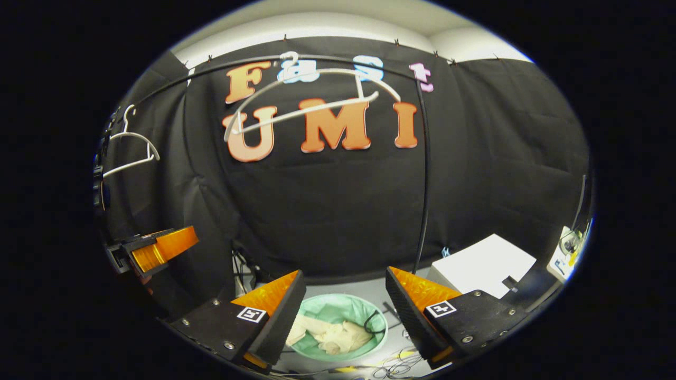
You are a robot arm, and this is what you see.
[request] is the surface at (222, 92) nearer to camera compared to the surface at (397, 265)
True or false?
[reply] true
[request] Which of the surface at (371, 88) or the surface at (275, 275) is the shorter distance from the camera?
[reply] the surface at (371, 88)
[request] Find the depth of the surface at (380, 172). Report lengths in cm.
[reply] approx. 89.6 cm
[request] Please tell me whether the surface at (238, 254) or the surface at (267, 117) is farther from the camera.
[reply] the surface at (238, 254)
